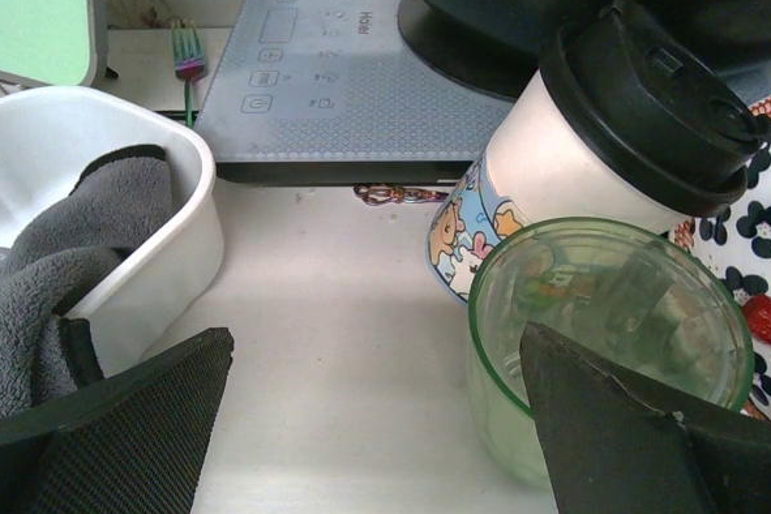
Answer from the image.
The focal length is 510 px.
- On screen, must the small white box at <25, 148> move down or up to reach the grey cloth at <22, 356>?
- Down
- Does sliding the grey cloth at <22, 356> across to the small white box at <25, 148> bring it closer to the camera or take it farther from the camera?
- Farther
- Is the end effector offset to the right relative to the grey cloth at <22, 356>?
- Yes
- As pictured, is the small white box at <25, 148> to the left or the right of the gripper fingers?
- Left
